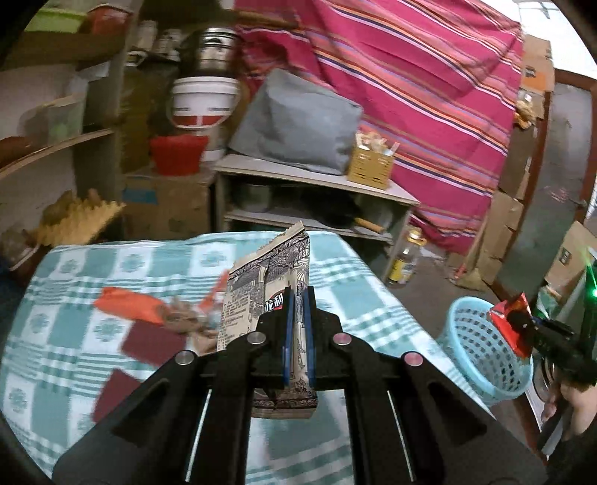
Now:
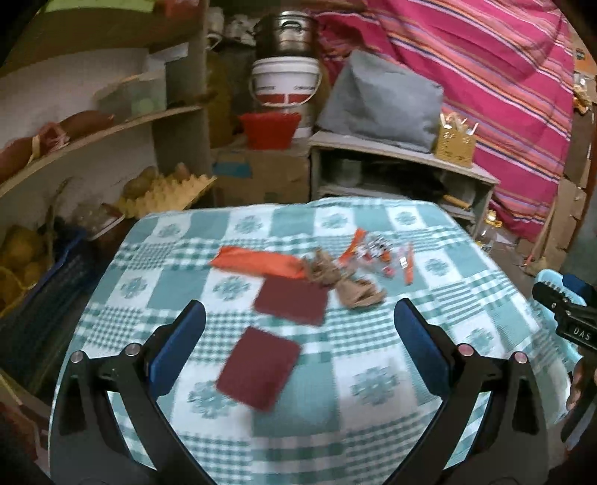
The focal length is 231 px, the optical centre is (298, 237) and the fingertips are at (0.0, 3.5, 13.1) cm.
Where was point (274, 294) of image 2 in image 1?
[139, 338]
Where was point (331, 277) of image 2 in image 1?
[186, 325]
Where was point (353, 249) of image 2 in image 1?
[214, 294]
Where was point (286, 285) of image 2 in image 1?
[149, 330]
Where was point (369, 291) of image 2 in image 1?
[216, 344]
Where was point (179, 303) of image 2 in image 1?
[69, 341]
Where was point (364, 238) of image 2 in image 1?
[228, 282]
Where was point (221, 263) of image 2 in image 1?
[102, 305]
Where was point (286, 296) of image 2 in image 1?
[148, 341]
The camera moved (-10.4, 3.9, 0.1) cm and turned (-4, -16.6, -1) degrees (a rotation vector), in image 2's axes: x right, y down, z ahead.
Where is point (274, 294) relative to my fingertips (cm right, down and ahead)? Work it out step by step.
Same point in image 1: (139, 338)
Lens distortion: too large to triangulate
Estimated depth ≈ 27.7 cm
Right of the camera ≈ -2.9 cm
Down from the camera ≈ 7.0 cm
From the fingertips = (right, down, depth) - fingertips = (-2.9, 7.0, 27.7) - (0.0, 3.5, 13.1) = (-2.9, 3.5, 14.6) cm
Between the fingers? no
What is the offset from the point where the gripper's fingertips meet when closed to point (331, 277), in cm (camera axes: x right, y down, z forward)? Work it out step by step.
Same point in image 1: (186, 325)
Lens distortion: too large to triangulate
Estimated depth ≈ 27.6 cm
Right of the camera = (x - centre x) * depth / focal length = (331 - 298) * 27.6 / 231 = 3.9 cm
Down from the camera = (y - centre y) * depth / focal length = (277 - 237) * 27.6 / 231 = 4.8 cm
From the fingertips = (right, down, depth) - fingertips = (3.9, 4.8, 27.6) - (0.0, 3.5, 13.1) = (3.9, 1.3, 14.5) cm
Between the fingers? no
